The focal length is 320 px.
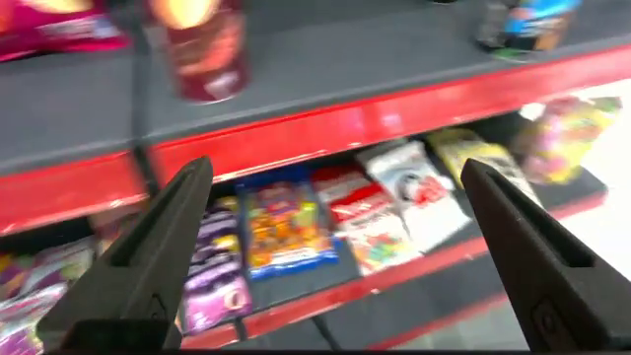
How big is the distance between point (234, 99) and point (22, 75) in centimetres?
23.2

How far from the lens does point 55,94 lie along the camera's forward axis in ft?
0.926

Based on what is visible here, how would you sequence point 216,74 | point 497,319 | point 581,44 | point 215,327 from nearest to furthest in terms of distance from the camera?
point 216,74, point 581,44, point 215,327, point 497,319

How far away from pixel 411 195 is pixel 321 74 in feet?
1.484

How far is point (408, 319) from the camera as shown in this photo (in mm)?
978

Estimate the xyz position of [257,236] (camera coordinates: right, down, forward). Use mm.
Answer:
(-111, 101, 619)

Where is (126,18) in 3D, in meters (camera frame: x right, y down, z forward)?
(-0.238, -0.210, 0.398)

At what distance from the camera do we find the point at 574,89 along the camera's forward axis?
13.03 inches

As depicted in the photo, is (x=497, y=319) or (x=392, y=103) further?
(x=497, y=319)

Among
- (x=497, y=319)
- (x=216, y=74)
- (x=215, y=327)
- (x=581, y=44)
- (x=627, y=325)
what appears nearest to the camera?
(x=627, y=325)

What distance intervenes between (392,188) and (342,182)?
11.2 cm

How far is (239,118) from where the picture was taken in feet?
0.799

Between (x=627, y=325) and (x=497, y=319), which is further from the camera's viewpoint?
(x=497, y=319)

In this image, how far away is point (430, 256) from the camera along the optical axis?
64.3 centimetres

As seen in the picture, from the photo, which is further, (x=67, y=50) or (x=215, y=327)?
(x=215, y=327)

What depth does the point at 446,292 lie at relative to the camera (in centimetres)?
102.8

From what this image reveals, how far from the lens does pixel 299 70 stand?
0.951 ft

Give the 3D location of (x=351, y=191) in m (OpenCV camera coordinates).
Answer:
(0.078, 0.017, 0.688)

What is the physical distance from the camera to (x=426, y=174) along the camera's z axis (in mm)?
706

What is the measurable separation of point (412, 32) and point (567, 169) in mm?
632

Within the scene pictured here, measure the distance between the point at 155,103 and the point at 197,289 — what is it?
41.5 centimetres

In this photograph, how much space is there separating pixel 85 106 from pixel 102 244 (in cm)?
49.5

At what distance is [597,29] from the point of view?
33.7cm
